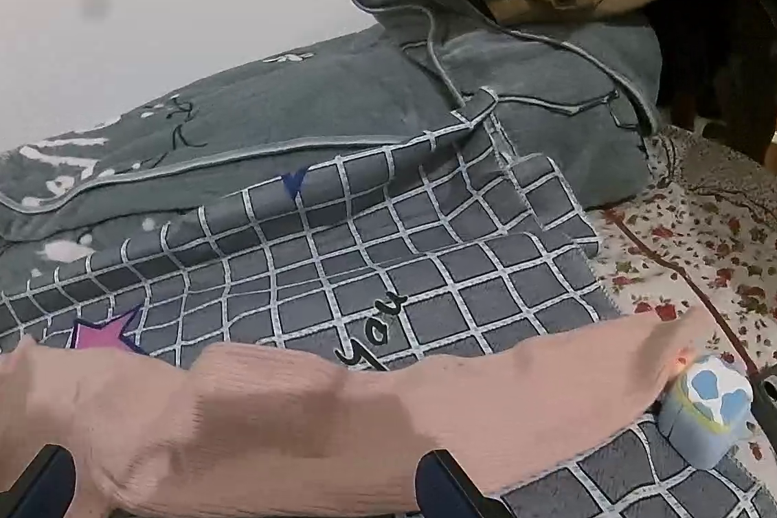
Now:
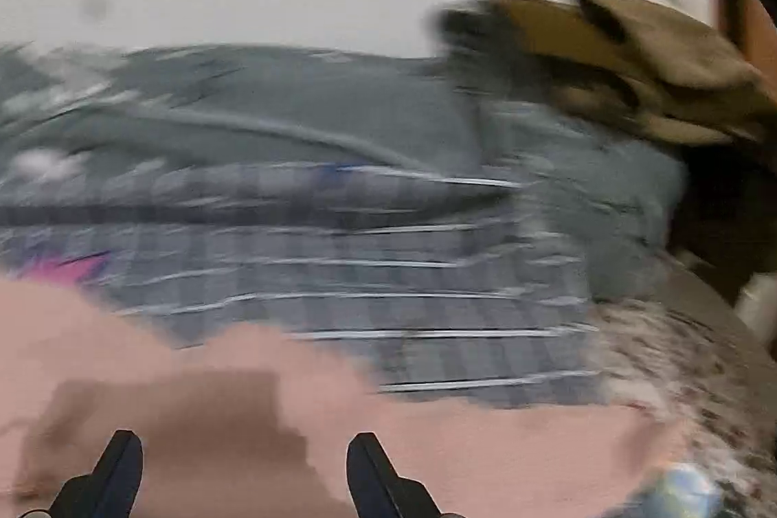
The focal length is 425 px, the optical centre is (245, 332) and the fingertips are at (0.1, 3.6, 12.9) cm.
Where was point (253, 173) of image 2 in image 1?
[236, 200]
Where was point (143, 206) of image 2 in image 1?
[153, 259]
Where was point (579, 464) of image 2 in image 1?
[596, 385]
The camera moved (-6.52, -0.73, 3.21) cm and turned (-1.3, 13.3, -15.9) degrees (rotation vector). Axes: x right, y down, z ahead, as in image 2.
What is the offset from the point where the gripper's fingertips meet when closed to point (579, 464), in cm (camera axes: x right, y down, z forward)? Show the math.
Same point in image 1: (596, 385)
Lens distortion: too large to triangulate
Estimated depth ≈ 17.4 cm
Right of the camera ≈ 18.7 cm
Down from the camera ≈ 7.4 cm
From the fingertips = (right, down, depth) - fingertips = (18.7, 7.4, 17.4) - (0.1, 3.6, 12.9) = (18.6, 3.8, 4.5) cm
Between the fingers? no
